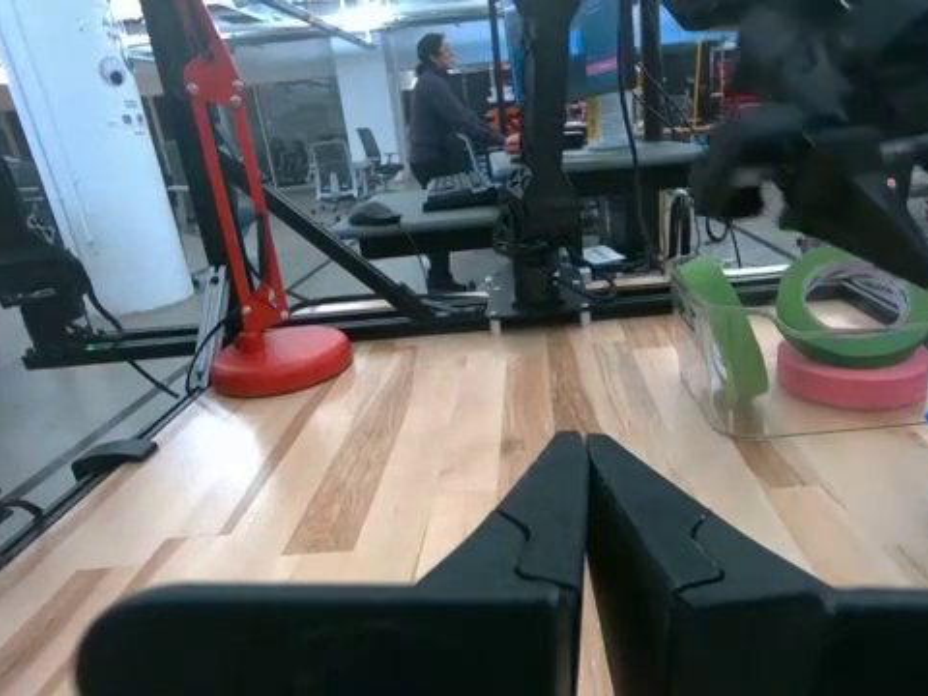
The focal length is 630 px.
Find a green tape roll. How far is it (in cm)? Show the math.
Position in the image: (745, 370)
Endpoints: (699, 257), (751, 399)
Apparent size = √((751 − 699)² + (399 − 257)²) = 151 px
True size ≈ 11.4 cm
Depth = focal length × true size ÷ apparent size = 630 × 11.4 ÷ 151 = 47.6 cm
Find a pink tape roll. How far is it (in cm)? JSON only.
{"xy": [886, 387], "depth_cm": 48.3}
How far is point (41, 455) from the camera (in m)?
2.227
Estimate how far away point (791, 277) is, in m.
0.546
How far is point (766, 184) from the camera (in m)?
0.326
